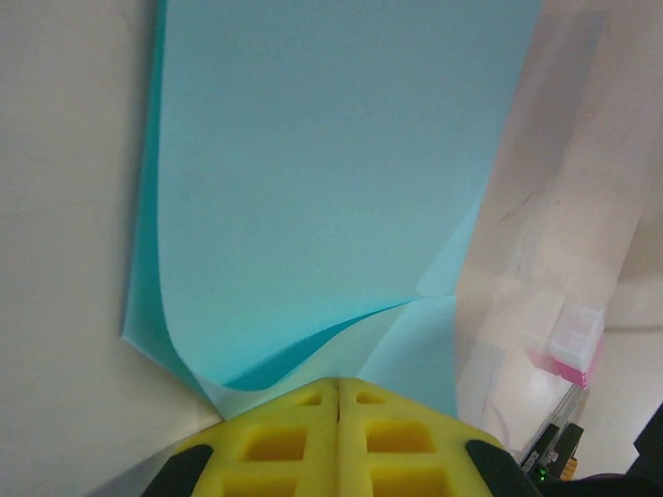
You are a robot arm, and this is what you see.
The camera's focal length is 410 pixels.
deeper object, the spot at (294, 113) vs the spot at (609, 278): The spot at (609, 278).
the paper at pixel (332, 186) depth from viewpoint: 3.0 inches.
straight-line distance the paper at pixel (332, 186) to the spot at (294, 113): 0.6 inches.
